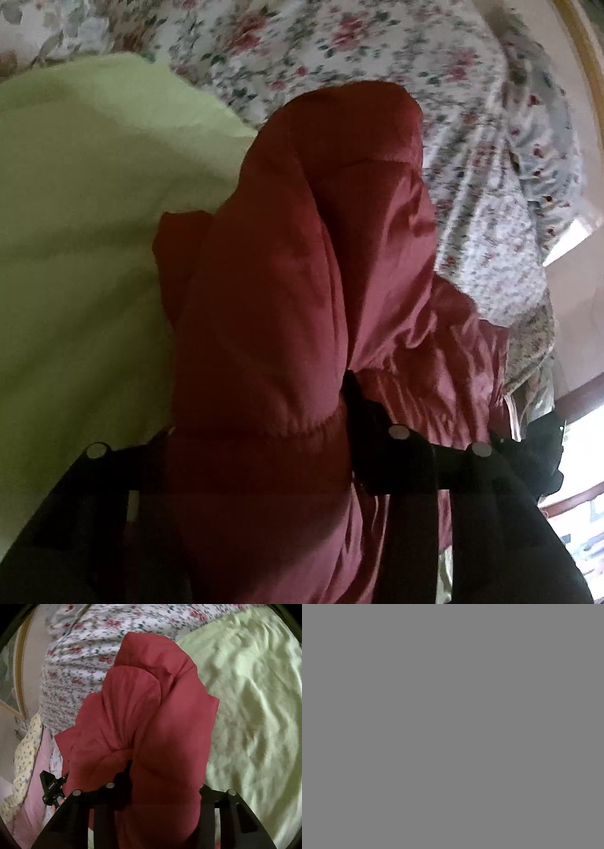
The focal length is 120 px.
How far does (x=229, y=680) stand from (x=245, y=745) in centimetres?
9.2

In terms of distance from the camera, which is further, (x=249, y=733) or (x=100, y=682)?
(x=100, y=682)

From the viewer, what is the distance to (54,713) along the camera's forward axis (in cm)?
46.5

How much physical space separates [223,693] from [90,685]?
0.406 metres

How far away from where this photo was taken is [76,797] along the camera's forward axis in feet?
0.199

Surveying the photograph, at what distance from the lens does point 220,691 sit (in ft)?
0.446

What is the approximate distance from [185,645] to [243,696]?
0.195m

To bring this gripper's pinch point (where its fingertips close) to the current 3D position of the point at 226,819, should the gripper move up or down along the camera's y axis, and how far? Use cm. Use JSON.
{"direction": "down", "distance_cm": 2.0}

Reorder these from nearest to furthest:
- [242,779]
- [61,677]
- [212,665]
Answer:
1. [242,779]
2. [212,665]
3. [61,677]

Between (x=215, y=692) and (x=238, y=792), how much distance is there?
0.437 ft

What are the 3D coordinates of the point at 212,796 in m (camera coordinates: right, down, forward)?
(0.042, 0.045, 0.066)

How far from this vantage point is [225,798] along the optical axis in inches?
2.48

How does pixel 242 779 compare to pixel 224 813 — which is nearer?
pixel 224 813

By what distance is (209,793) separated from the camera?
0.226 ft

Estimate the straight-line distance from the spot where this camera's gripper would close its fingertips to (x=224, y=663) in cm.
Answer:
18.3

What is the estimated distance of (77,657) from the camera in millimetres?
249

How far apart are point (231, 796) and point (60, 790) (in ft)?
1.647

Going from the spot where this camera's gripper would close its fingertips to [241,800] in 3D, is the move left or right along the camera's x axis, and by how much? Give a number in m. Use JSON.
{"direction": "right", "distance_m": 0.062}

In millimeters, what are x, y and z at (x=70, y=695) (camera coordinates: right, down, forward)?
(-346, -157, 378)

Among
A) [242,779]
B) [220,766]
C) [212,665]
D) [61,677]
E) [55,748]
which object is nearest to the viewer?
[242,779]

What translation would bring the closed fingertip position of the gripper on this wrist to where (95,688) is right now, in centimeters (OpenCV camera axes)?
(-21.5, -20.1, 24.4)

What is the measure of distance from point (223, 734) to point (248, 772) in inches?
2.20

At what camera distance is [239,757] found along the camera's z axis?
0.329 feet

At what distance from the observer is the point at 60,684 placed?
12.56 inches

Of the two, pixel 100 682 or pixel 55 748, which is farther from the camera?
pixel 55 748

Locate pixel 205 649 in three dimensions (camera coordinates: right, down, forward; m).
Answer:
(0.103, -0.166, 0.166)

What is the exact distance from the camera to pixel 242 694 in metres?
0.111
